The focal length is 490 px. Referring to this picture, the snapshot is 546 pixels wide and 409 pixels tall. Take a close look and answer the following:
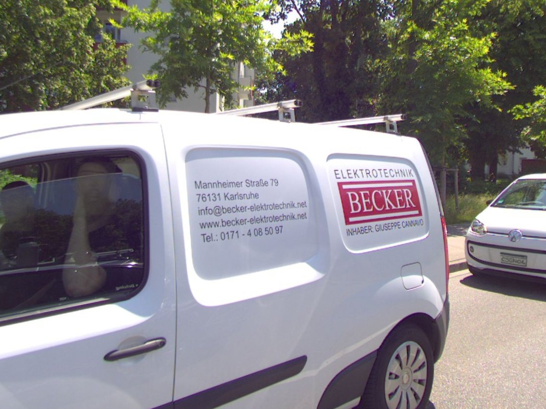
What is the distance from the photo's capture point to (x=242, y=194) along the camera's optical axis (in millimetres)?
2205

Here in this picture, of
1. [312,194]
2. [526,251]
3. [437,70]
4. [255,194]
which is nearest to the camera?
[255,194]

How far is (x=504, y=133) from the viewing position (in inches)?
999

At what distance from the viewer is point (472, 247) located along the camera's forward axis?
6972 millimetres

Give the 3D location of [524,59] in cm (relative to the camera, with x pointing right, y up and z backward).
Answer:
(1202, 670, -2343)

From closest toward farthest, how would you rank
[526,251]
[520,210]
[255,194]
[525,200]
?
[255,194], [526,251], [520,210], [525,200]

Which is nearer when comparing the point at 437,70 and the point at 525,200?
the point at 525,200

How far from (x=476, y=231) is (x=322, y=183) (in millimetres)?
5123

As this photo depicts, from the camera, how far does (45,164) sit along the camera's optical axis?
168 centimetres

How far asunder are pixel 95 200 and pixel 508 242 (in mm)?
5880

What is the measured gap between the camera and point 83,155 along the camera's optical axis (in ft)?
6.05

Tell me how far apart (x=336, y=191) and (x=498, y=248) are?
476 centimetres

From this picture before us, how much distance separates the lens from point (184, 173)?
6.63ft

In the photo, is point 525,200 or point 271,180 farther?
point 525,200

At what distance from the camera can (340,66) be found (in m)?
15.8

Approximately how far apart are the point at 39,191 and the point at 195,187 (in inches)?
24.7

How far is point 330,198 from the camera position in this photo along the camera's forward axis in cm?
258

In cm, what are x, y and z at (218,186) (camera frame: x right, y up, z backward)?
(-24, 8, -213)

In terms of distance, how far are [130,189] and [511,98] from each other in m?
27.2

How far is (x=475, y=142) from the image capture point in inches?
989

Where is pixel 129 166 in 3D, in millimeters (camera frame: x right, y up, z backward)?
(-604, 154, -2039)

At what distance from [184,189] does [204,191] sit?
8 centimetres

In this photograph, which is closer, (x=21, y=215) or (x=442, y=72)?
(x=21, y=215)
